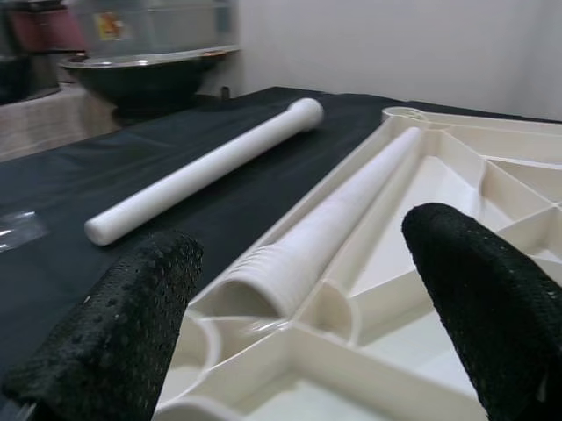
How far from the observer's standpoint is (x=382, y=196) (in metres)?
0.31

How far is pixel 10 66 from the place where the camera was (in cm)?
89.5

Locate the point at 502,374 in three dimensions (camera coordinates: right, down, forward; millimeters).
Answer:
(40, 30, 64)

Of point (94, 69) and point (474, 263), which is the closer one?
point (474, 263)

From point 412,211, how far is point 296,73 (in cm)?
87.2

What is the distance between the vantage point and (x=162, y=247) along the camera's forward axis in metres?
0.08

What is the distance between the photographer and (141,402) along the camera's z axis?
6.8cm

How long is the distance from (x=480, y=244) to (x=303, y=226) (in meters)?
0.18

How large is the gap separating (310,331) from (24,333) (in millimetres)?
197

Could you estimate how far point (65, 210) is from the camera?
0.38 metres

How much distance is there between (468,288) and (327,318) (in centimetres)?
14.6

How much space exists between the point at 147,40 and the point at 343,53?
45.5 cm

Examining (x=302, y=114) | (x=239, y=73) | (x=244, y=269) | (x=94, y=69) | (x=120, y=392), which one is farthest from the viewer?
(x=239, y=73)

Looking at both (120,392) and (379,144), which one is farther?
(379,144)

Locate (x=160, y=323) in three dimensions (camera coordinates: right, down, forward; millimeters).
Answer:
(-27, 24, 75)

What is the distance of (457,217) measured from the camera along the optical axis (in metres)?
0.09

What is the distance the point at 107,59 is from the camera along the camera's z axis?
2.841 feet

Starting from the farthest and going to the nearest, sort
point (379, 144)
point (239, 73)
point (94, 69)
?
point (239, 73), point (94, 69), point (379, 144)

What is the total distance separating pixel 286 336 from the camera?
19.3 centimetres

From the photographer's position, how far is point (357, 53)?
0.80 metres

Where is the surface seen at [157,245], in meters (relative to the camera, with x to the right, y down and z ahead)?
(-0.031, 0.008, 0.084)

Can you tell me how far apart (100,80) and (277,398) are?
866mm

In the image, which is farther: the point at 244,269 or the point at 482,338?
the point at 244,269
